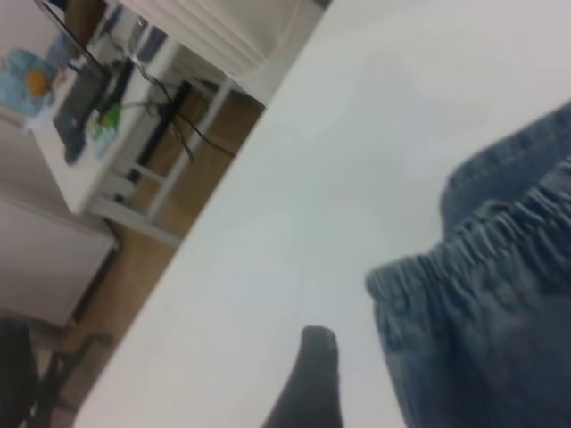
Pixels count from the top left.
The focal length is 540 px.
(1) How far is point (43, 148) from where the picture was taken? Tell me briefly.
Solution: Point (43, 148) appears at a camera distance of 76.8 in.
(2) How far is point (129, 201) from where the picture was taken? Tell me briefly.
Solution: Point (129, 201) appears at a camera distance of 126.2 in.
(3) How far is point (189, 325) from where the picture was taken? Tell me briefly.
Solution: Point (189, 325) appears at a camera distance of 21.6 in.
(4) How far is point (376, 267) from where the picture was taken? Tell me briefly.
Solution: Point (376, 267) appears at a camera distance of 15.0 in.
